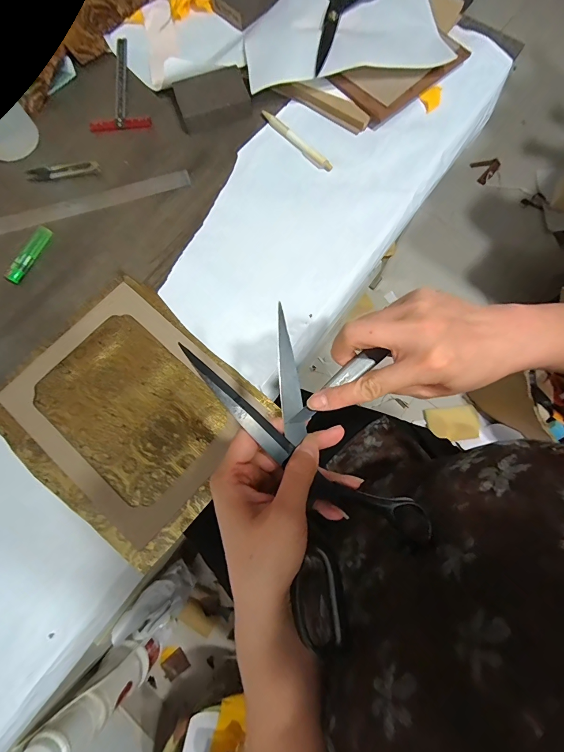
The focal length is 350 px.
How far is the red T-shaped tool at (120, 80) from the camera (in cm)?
52.7
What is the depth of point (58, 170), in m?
0.488
